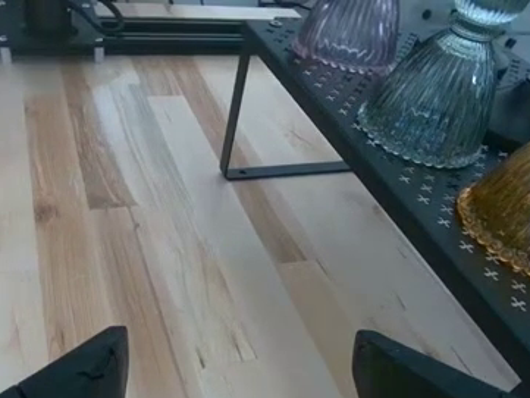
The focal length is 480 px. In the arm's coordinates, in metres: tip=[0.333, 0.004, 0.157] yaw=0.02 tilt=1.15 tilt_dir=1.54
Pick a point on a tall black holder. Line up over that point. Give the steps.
Tall black holder: at (521, 115)
Going straight down, the gripper lands: below the picture
Gap right in the picture ≈ 0.178 m
Gap up in the picture ≈ 0.189 m
Picture right, in the arm's axes = (cos(yaw), sin(yaw)) = (cos(0.02), sin(0.02)) = (1.000, 0.020)
Picture up, in the arm's axes = (-sin(yaw), cos(yaw)) = (-0.020, 1.000)
Move = gap right * picture right + gap up * picture up = 0.178 * (1.000, 0.020) + 0.189 * (-0.020, 1.000) = (0.174, 0.193) m
Target = tip + move = (0.333, 0.004) + (0.174, 0.193) = (0.507, 0.197) m
Distance to move = sqrt(0.174^2 + 0.193^2) = 0.260 m
Lined up already (within 0.02 m)? 0.260 >= 0.02, so no
